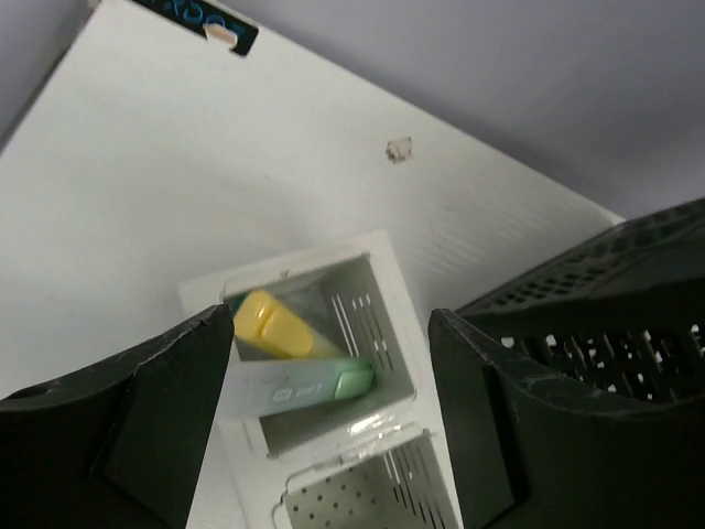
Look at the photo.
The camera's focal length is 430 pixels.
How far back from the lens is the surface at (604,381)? 22.0 cm
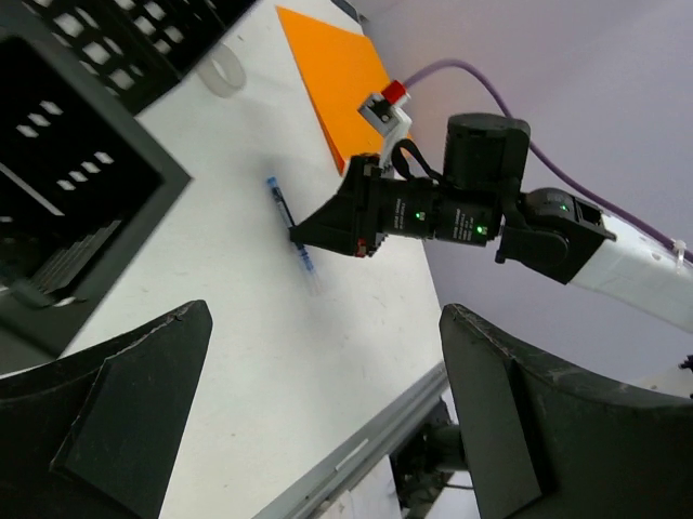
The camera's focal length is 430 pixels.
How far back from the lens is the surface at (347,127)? 64.9 cm
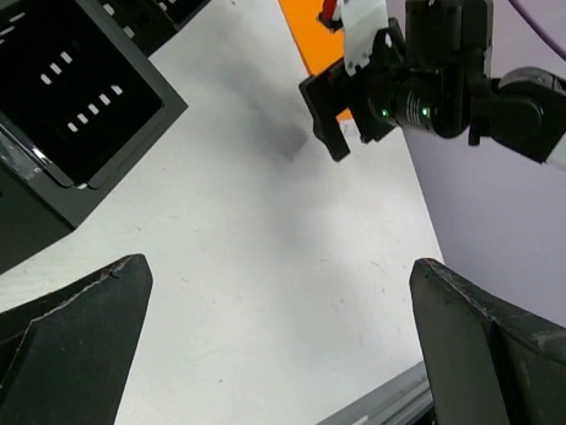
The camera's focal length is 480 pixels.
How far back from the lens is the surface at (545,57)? 78.0 cm
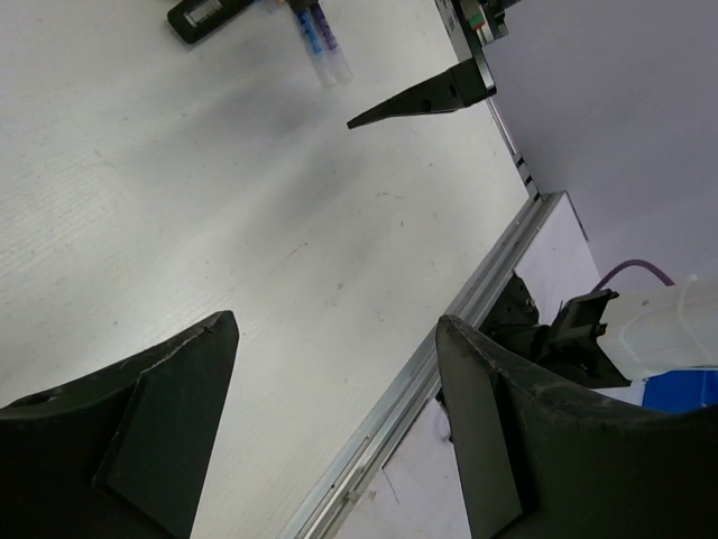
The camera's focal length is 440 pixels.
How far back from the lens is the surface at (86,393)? 8.0 cm
